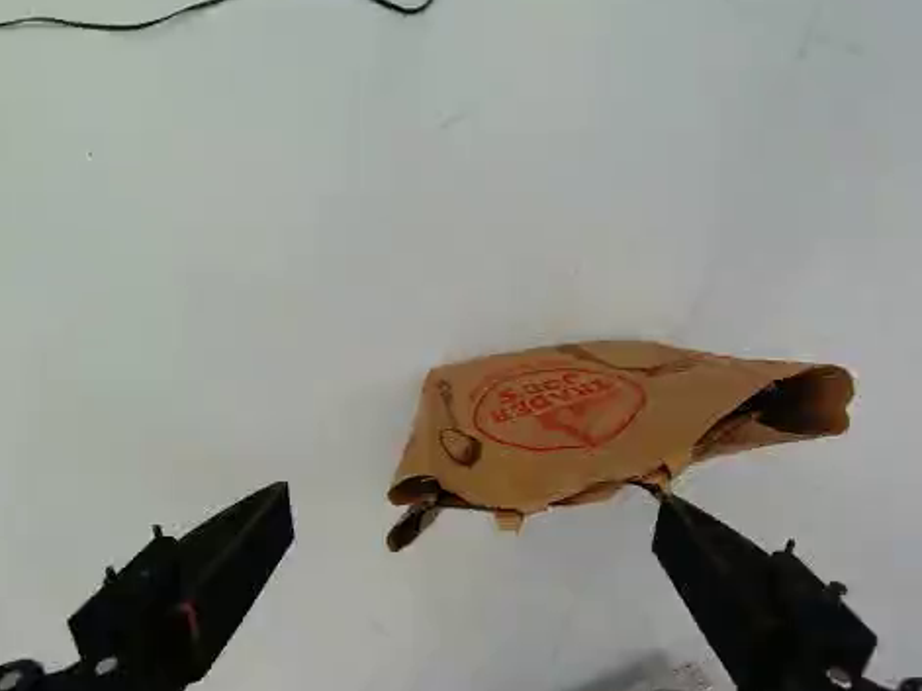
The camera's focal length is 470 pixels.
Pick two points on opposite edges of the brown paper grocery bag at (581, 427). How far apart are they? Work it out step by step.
True size ~ 34.1 cm
Edge pixels: (401, 460), (850, 379)
Size in the image = sqrt((850 - 401)**2 + (460 - 379)**2) = 456 px
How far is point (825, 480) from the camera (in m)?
0.685
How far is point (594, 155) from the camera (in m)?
0.680
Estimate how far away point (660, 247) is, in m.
0.682
